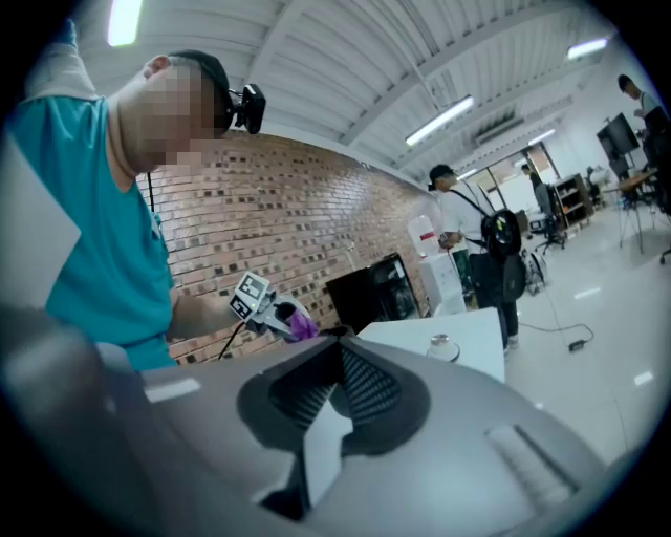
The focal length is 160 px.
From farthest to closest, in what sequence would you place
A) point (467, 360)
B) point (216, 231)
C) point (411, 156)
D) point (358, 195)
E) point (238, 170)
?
1. point (411, 156)
2. point (358, 195)
3. point (238, 170)
4. point (216, 231)
5. point (467, 360)

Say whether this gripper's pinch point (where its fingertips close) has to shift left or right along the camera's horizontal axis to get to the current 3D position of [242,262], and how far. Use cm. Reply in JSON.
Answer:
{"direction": "left", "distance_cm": 50.2}

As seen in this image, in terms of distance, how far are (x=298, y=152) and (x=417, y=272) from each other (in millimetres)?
2064

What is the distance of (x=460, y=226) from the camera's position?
0.850 metres

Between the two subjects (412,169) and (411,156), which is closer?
(411,156)

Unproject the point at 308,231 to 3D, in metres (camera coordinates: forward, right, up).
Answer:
(1.128, -0.200, 0.220)

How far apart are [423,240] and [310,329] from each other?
1524 millimetres

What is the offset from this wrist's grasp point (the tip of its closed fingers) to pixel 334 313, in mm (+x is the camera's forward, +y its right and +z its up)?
(962, -2, -304)

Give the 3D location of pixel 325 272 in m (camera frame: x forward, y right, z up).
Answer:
(1.119, -0.077, -0.075)

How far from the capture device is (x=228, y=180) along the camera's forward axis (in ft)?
2.741

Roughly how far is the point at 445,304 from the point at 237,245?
1.799m

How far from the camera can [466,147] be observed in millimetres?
2711

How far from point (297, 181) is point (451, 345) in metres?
1.365

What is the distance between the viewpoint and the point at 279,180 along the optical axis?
1085 millimetres

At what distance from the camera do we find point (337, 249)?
4.115 ft

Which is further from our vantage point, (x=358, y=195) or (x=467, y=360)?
(x=358, y=195)

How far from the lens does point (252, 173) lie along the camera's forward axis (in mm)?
955

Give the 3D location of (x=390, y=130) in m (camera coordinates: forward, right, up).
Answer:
(2.054, 0.873, 2.112)

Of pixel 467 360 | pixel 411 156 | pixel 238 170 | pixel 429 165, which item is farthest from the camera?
pixel 429 165

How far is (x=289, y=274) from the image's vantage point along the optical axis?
3.109ft

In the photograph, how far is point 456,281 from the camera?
4.509 feet

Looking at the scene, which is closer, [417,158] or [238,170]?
[238,170]

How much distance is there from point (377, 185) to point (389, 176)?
68.1 cm

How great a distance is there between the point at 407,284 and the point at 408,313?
183 millimetres

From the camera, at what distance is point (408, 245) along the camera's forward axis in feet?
6.968

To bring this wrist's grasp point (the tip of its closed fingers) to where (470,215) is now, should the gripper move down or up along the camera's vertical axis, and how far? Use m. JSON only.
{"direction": "up", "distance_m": 0.334}

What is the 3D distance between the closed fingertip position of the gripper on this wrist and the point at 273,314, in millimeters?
285
